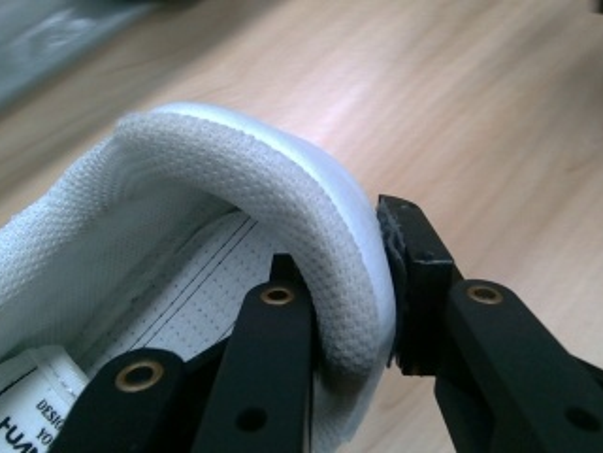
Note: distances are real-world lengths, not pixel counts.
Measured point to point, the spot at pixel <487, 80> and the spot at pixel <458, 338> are 24.2cm apart.
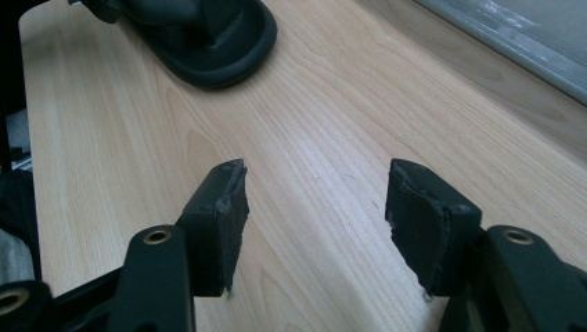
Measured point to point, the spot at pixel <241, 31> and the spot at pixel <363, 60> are 11.2cm apart.
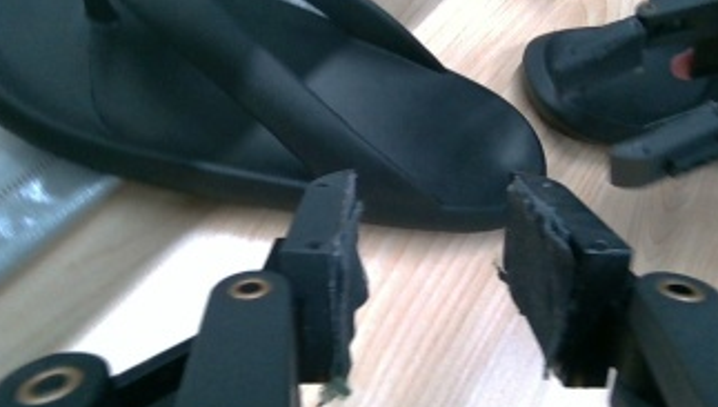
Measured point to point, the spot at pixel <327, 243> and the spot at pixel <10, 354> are 17.4cm apart.
